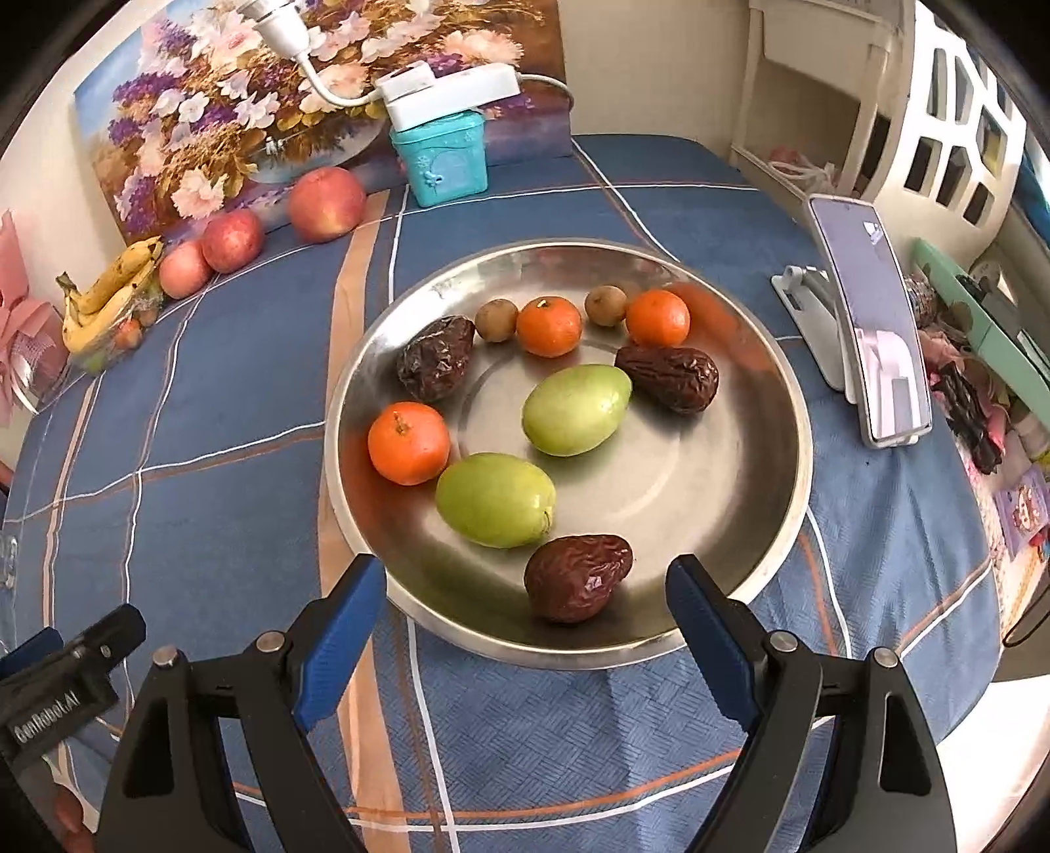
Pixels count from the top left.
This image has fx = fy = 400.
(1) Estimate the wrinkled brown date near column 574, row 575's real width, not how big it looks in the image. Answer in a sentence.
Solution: Edge to edge, the wrinkled brown date near column 574, row 575 spans 37 millimetres.
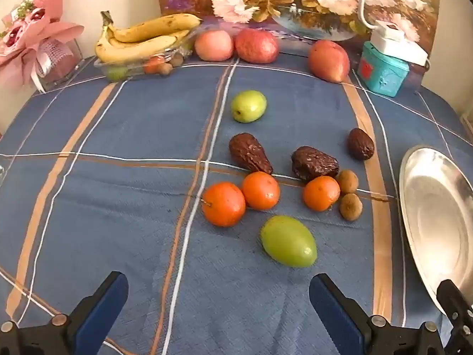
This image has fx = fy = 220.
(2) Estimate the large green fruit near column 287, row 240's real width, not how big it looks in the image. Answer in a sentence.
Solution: Edge to edge, the large green fruit near column 287, row 240 spans 38 millimetres.
